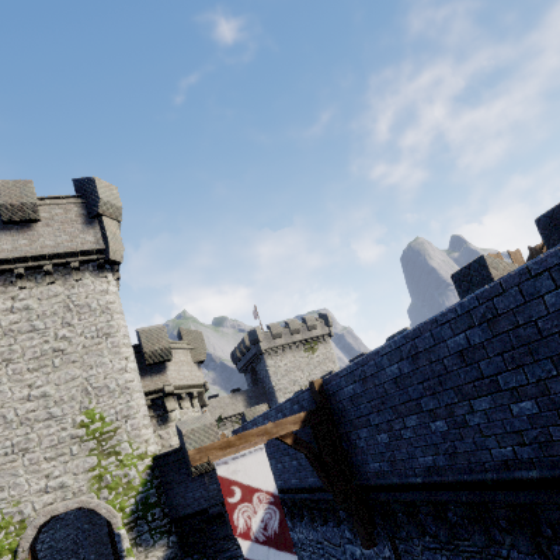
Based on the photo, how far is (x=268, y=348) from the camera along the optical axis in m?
56.2

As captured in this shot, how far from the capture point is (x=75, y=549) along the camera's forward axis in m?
31.3

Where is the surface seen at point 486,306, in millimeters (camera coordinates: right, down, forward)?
(2851, 376, 5847)

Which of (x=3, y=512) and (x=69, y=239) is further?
(x=69, y=239)

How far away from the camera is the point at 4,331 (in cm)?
1919

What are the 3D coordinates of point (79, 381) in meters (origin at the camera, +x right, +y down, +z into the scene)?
(-7.98, 4.20, 19.16)

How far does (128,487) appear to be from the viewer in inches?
708

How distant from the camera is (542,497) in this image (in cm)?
542

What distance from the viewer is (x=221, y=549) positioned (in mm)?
17384

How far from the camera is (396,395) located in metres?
8.06

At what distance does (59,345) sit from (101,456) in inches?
190

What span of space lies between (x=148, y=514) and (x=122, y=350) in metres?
6.79

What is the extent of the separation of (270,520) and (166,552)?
10882mm

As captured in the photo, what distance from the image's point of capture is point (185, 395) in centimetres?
2581

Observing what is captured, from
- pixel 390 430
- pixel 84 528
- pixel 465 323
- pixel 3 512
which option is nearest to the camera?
pixel 465 323

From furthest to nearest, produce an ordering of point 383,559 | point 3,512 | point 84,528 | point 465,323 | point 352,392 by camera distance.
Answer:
point 84,528 → point 3,512 → point 383,559 → point 352,392 → point 465,323

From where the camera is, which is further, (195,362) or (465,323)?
(195,362)

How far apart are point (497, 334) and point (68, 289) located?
18993 mm

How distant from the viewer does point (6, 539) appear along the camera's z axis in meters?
16.3

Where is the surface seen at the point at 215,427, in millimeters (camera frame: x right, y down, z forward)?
(-2498, 5990, 18111)

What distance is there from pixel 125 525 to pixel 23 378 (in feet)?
22.8

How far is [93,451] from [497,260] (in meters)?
16.4
